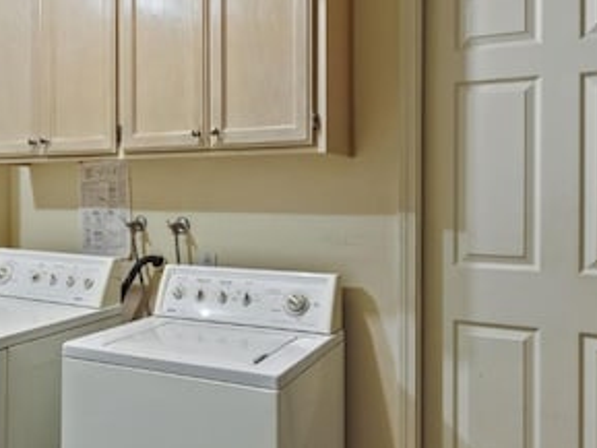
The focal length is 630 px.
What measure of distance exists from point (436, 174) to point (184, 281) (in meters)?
0.89

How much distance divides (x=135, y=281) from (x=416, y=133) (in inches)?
45.4

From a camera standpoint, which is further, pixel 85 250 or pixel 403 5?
pixel 85 250

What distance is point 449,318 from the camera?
6.90 ft

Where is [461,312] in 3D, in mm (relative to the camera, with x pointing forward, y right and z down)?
(2092, 495, 276)

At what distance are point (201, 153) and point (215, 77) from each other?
246 mm

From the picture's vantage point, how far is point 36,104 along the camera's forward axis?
7.21 feet

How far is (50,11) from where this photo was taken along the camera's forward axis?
7.03 feet

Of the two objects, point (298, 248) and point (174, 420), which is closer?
point (174, 420)

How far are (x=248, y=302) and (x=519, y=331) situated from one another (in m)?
0.82

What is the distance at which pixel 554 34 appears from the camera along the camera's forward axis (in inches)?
77.4

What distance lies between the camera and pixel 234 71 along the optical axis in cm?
191

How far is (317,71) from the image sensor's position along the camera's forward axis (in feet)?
6.02

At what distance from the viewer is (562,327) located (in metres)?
2.00

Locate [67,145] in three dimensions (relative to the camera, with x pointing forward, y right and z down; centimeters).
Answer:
(215, -83, -28)

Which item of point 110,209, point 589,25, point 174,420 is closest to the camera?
point 174,420

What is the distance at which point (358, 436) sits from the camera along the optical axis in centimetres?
211

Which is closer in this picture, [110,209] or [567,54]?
[567,54]

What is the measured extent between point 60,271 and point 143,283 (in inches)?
12.4

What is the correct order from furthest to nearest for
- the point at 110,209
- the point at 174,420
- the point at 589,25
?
1. the point at 110,209
2. the point at 589,25
3. the point at 174,420

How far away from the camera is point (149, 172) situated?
2349 millimetres

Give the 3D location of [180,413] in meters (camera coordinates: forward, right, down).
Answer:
(1.51, -0.29, 0.46)

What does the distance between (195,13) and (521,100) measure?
1026 mm
